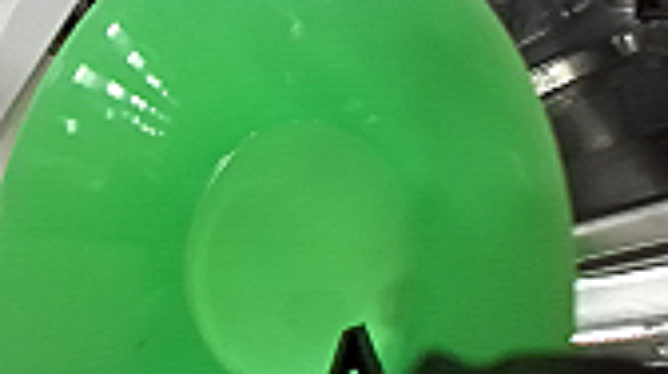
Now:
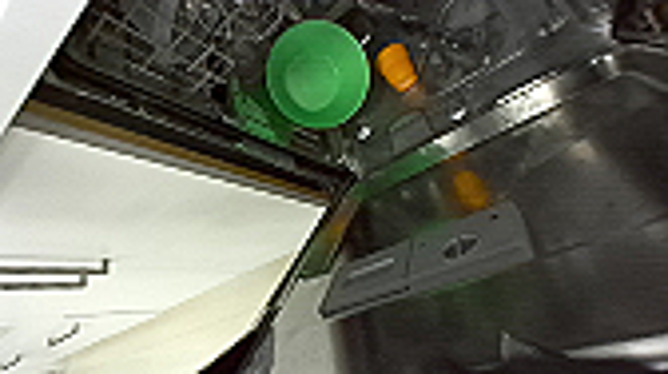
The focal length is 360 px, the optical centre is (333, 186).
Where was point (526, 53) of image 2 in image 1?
[548, 37]
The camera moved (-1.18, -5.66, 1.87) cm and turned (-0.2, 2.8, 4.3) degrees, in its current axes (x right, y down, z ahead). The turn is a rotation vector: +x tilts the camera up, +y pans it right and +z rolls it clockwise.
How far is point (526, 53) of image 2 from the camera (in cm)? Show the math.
In image 1: (548, 37)
Lens distortion: small
Without the rotation = (548, 37) rotated by (0.2, -2.8, -4.3) degrees = (514, 25)
Disparity in y = 25 - 53 = -28 px
Pixels from centre = 25 - 186 = -161 px
Depth = (focal length * move down - pixels from centre * move ahead) / disparity = (360 * (-5.66) - (-161) * 1.87) / (-28) = (-2037.6 - (-301.07)) / (-28) = -1736.53 / (-28) = 62.0 cm
